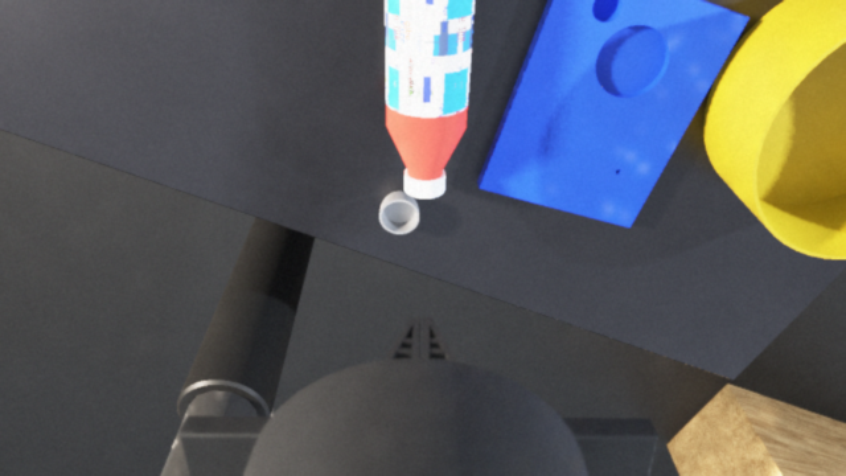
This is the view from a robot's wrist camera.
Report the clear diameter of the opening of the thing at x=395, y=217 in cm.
2.8 cm.
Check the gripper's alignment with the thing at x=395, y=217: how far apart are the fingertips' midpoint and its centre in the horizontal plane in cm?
12.5 cm.
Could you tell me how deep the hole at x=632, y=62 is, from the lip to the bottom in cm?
0.7 cm.
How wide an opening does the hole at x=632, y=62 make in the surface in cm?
5.0 cm.
